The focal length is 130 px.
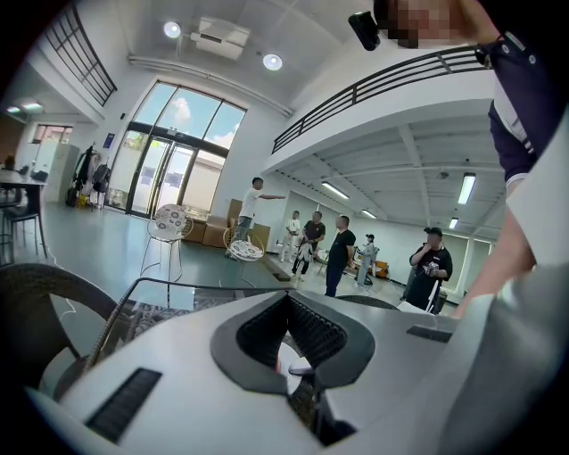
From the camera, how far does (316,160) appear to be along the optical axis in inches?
107.26

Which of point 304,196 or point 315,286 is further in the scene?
point 304,196

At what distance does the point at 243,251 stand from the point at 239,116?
14.507ft

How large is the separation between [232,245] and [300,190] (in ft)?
12.861

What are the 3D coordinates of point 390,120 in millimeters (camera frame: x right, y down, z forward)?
(1173, -1190, 1023)

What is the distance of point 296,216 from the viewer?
13.960 ft

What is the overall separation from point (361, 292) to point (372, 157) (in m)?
3.220

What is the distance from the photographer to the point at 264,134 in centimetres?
379.2

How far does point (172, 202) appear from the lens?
3.088 metres

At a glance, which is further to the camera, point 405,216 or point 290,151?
point 405,216

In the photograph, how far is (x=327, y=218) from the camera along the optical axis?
5.764 meters

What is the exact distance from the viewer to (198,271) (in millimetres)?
1599

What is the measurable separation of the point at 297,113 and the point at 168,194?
4.445 metres

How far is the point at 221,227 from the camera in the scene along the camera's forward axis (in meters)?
2.868

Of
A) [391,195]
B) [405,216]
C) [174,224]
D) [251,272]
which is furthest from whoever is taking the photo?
[405,216]

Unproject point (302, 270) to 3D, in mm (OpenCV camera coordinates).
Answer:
(427, 1017, 3061)

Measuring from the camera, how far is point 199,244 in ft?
8.577

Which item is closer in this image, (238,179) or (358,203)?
(238,179)

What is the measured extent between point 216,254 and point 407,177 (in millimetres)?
4155

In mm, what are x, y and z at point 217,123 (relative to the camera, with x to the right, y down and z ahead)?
(-2042, -3140, 3232)

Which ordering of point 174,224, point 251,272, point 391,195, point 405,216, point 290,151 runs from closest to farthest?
1. point 174,224
2. point 251,272
3. point 290,151
4. point 391,195
5. point 405,216

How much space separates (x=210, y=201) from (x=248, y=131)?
242.1cm

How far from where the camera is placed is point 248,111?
11.137ft
